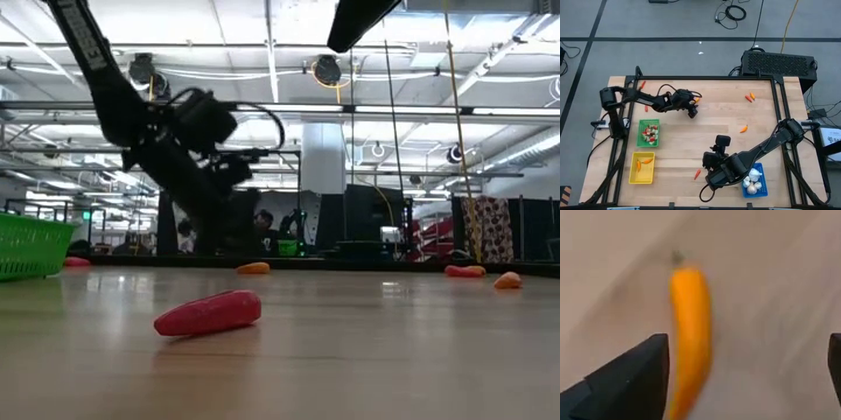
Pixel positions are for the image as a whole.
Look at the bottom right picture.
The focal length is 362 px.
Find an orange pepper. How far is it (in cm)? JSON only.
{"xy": [689, 344], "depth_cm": 12.2}
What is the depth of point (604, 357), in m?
0.127
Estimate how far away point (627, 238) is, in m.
0.150
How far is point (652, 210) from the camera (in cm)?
15.8
